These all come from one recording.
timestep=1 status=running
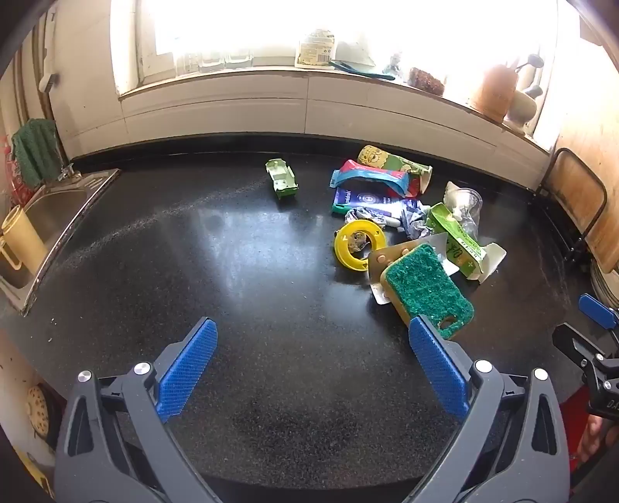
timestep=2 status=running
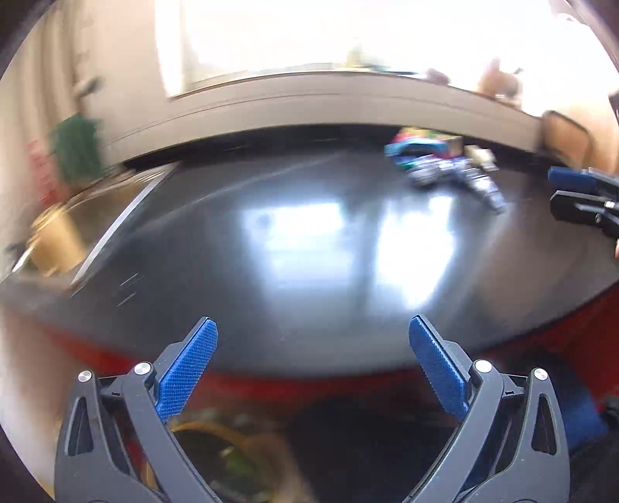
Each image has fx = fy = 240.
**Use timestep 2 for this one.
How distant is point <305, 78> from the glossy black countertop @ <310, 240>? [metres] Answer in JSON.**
{"estimate_m": 0.414}

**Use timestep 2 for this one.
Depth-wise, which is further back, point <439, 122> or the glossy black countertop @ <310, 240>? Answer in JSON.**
{"estimate": "point <439, 122>"}

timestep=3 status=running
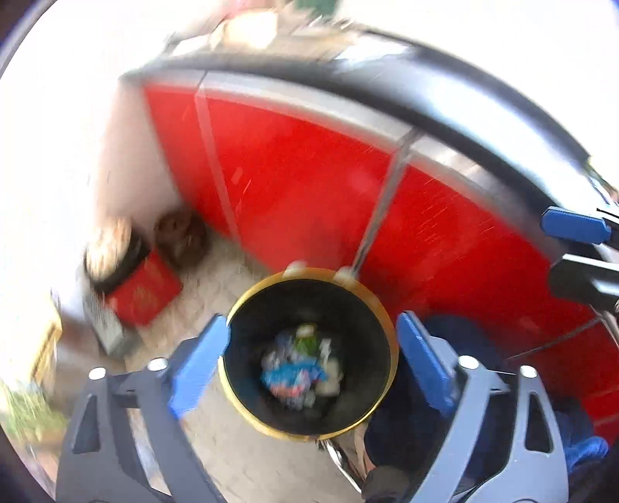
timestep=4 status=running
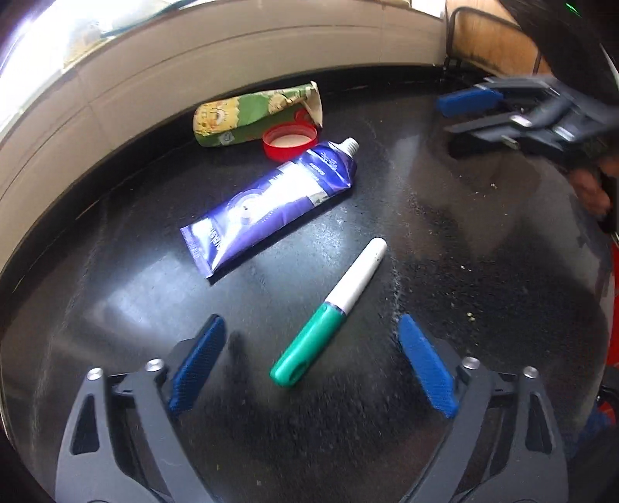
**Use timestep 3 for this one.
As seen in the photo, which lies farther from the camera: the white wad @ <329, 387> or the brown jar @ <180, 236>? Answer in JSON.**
{"estimate": "brown jar"}

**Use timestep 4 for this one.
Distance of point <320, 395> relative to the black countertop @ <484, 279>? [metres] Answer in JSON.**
{"estimate_m": 0.129}

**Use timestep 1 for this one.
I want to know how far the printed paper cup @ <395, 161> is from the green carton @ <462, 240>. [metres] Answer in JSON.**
{"estimate_m": 0.188}

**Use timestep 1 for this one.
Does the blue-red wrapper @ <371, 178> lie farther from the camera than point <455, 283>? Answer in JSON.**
{"estimate": true}

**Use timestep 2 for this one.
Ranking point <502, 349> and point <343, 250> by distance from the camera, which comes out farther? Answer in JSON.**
{"estimate": "point <343, 250>"}

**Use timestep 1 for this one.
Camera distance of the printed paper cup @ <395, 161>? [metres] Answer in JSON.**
{"estimate_m": 0.375}

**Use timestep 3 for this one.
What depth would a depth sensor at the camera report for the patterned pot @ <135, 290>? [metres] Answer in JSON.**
{"estimate_m": 0.615}

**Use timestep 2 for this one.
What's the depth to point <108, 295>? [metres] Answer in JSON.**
{"estimate_m": 0.208}

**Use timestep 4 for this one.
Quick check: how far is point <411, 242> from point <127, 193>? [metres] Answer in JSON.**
{"estimate_m": 0.281}

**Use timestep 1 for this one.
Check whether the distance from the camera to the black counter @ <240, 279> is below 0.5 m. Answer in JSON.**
{"estimate": true}

